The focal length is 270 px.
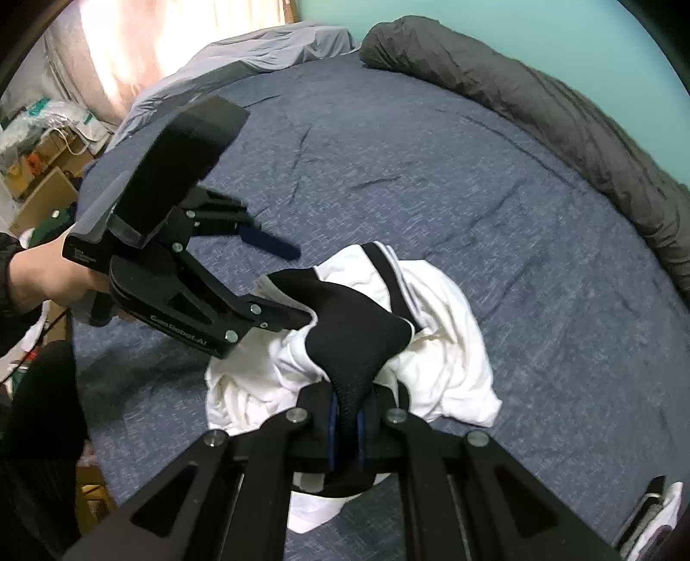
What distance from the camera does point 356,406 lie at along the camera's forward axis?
91 mm

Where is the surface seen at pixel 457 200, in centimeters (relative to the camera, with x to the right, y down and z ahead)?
(16.7, -15.2, 35.5)

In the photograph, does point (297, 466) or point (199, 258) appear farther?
point (199, 258)

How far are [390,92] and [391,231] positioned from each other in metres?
0.550

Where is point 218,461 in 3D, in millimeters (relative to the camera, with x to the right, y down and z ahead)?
(-35, 44, 57)

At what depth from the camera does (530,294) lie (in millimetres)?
279

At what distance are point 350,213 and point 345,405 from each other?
0.947ft

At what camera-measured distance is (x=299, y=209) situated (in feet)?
1.123

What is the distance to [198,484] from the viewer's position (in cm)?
4.8

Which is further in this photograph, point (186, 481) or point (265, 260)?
point (265, 260)

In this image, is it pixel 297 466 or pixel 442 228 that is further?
pixel 442 228

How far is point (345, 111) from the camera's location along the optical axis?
19.69 inches

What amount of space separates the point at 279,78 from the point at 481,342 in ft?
3.322

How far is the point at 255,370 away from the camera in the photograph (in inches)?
6.58

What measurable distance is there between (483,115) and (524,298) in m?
0.544

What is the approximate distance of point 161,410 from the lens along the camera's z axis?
21.8cm

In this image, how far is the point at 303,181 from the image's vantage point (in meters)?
0.370

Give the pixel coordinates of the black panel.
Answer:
(358, 341)
